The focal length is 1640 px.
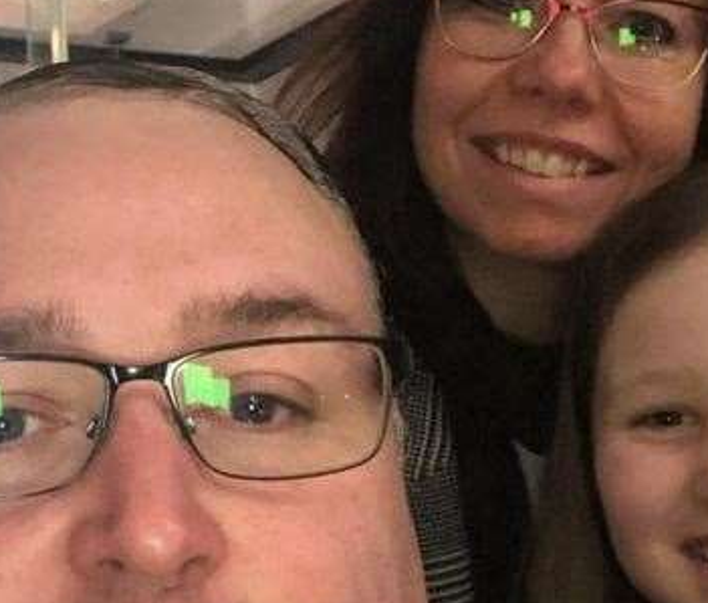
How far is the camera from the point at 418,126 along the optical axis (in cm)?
143

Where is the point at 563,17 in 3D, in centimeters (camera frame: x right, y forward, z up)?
(17, 134, 23)

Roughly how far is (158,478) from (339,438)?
5.1 inches

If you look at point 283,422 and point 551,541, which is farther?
point 551,541

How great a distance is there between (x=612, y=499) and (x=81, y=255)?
0.54 metres

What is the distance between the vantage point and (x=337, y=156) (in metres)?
1.50

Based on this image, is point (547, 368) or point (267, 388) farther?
point (547, 368)

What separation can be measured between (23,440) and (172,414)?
0.24 ft

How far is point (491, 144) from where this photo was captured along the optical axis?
138 centimetres

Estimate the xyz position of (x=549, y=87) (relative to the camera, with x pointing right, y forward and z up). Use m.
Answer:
(0.16, 1.32, 0.17)

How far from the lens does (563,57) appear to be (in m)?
1.32

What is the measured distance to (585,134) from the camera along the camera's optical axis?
1337 mm

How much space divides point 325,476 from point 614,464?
0.44m

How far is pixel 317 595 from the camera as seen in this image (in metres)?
0.77

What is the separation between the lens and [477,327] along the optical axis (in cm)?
141

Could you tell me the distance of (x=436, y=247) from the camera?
144cm

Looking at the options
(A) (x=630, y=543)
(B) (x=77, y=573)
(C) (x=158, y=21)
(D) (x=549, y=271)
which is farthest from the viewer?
(C) (x=158, y=21)

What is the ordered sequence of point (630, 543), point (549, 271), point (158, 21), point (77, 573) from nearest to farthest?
point (77, 573) → point (630, 543) → point (549, 271) → point (158, 21)

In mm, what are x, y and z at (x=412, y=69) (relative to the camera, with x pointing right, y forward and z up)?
(51, 1470, 205)

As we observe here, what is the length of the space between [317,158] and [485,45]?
409 millimetres

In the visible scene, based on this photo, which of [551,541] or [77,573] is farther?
[551,541]

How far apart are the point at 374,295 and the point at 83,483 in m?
0.25

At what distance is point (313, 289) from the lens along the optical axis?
2.85 feet
